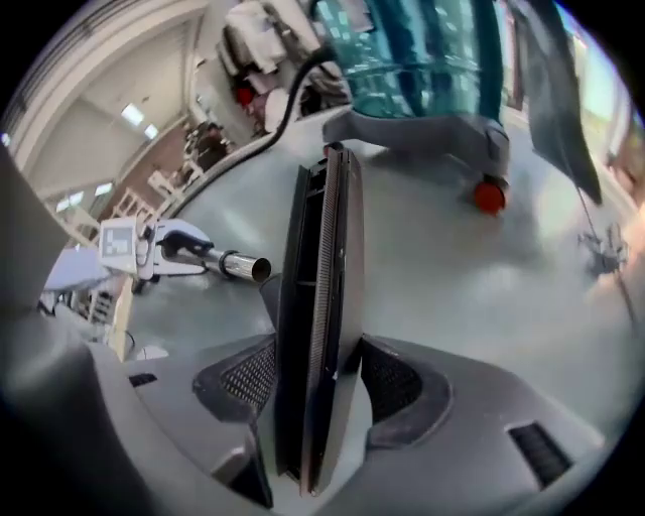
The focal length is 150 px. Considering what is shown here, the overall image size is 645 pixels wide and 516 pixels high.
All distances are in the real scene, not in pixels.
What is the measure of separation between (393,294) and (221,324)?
0.24 meters

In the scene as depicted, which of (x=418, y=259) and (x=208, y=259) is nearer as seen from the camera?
(x=418, y=259)

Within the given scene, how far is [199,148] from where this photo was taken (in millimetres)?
1803

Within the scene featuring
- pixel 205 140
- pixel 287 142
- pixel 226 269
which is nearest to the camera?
pixel 226 269

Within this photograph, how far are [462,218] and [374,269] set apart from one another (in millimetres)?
138

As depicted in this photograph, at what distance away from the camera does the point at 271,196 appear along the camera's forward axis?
1.115 ft

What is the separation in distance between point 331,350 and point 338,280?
0.136ft

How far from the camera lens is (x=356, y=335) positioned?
94 millimetres

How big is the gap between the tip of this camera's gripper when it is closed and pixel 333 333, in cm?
2.8

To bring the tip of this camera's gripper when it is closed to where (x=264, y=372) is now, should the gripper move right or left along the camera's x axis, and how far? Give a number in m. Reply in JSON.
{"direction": "left", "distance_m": 0.027}

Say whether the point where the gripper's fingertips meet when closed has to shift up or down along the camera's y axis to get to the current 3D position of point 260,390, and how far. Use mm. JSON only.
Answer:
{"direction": "down", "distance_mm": 23}

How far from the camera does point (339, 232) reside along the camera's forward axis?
9.9 cm

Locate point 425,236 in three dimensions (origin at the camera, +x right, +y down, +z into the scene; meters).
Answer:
(0.120, -0.029, 0.157)

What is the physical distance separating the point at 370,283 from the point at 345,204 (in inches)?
3.46

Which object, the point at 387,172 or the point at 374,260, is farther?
the point at 387,172

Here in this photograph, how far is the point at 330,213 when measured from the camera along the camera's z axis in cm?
10.1

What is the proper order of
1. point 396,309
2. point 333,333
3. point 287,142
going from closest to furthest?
point 333,333, point 396,309, point 287,142

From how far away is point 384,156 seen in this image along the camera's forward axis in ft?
0.88

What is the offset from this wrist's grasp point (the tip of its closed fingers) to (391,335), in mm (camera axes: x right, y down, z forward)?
(68, 13, 14)

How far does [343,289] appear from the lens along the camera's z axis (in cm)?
9.0

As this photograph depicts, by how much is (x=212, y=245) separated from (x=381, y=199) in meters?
0.31

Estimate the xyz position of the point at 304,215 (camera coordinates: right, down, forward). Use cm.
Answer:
(-1.3, -3.4, 10.9)

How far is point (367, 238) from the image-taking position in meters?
0.18

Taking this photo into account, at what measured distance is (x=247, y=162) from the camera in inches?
27.78

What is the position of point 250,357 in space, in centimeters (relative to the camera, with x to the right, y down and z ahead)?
(-3.8, 5.1, 6.8)

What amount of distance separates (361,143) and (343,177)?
1.104 feet

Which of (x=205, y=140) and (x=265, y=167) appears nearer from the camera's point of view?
(x=265, y=167)
